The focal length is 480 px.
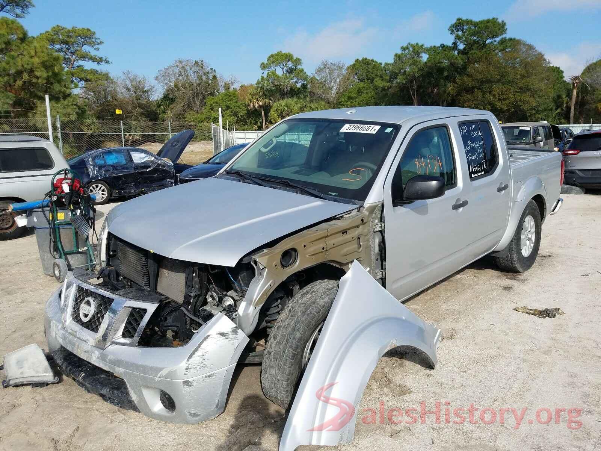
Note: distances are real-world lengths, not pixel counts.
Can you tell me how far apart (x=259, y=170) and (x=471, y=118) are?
2139 millimetres

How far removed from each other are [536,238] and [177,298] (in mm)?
4628

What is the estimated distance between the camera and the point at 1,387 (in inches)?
135

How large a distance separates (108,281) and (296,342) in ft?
5.13

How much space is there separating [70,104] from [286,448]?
89.6ft

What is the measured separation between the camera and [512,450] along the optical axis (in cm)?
275

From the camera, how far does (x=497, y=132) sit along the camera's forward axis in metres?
5.00

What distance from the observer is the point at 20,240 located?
8328 millimetres

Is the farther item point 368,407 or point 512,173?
point 512,173

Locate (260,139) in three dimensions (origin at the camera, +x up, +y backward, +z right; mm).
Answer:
(844, -4730, -399)

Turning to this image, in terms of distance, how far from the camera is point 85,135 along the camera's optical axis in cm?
1930

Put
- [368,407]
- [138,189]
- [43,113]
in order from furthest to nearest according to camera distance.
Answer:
[43,113] > [138,189] > [368,407]

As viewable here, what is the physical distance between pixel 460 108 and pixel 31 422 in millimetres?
4437

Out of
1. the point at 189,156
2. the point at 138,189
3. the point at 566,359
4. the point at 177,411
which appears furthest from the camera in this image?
the point at 189,156

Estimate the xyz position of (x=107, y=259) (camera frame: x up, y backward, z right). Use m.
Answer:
(-0.26, -3.62, -1.46)

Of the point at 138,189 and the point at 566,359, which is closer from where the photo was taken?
the point at 566,359

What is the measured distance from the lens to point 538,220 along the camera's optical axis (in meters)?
5.75

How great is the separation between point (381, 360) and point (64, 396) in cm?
231

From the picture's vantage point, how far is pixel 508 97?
142ft

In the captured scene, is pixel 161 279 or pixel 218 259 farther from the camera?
pixel 161 279

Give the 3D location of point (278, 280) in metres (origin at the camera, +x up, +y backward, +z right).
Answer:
(-0.32, -2.76, -0.13)

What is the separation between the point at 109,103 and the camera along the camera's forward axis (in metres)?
39.7

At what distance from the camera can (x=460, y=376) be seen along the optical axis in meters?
3.54
